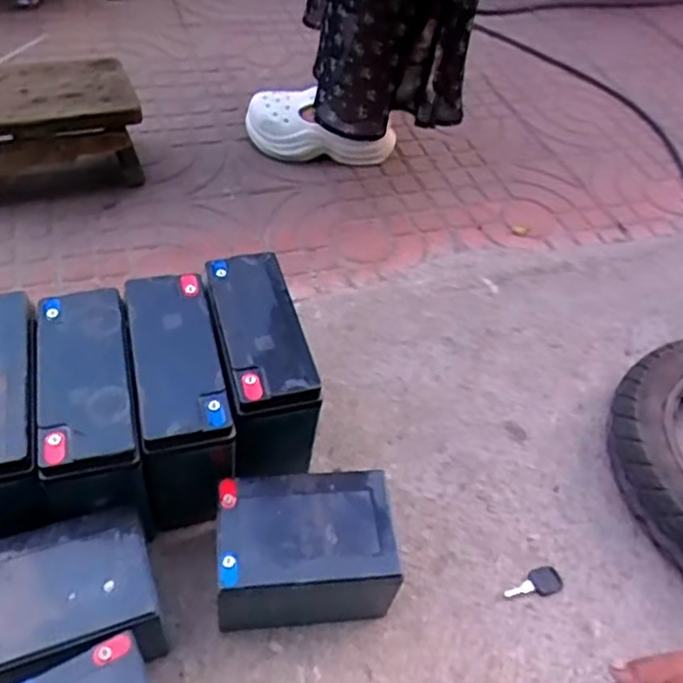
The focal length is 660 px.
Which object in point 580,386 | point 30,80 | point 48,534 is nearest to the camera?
point 48,534

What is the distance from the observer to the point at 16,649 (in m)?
0.48

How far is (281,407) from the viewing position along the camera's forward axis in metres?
0.56

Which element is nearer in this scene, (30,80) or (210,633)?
(210,633)

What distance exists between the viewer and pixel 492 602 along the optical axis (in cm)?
63.6

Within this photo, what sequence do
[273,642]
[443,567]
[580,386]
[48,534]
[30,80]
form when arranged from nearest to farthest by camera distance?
[48,534] < [273,642] < [443,567] < [580,386] < [30,80]

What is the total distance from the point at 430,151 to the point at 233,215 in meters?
0.42

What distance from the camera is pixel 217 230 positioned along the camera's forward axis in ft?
3.21

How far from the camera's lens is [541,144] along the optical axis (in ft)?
4.27

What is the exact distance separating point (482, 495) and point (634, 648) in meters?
0.19

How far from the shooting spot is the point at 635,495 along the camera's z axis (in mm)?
690

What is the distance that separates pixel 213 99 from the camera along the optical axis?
1217mm

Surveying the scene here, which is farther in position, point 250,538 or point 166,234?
point 166,234

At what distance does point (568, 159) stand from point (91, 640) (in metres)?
1.16

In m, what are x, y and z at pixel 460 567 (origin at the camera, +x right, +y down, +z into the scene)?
(0.115, 0.219, 0.654)

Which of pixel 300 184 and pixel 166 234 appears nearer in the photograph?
pixel 166 234

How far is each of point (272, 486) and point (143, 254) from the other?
49.8cm

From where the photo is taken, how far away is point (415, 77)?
0.93 meters

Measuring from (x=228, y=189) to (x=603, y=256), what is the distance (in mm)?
617

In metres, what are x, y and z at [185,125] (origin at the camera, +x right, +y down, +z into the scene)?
(-0.280, -0.388, 1.156)

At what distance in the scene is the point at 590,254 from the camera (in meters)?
1.06

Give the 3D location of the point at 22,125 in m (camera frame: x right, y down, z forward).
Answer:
(-0.434, -0.294, 0.868)

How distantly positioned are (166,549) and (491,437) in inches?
14.63
